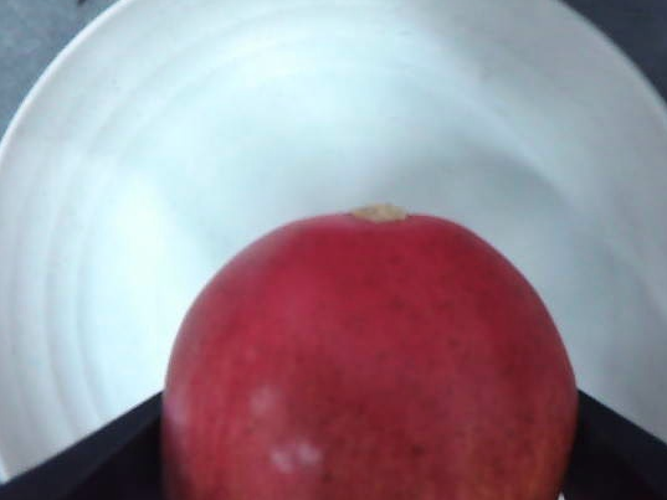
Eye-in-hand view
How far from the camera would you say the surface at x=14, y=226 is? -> 17.2 cm
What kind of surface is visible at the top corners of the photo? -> It is a dark grey surface.
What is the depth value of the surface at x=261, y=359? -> 8.5 cm
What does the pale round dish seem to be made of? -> It seems to be made of smooth ceramic or plastic.
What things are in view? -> A round red fruit, a pale plate, and dark gripper parts
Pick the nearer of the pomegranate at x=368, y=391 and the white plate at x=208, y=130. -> the pomegranate
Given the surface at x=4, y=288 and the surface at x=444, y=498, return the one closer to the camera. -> the surface at x=444, y=498
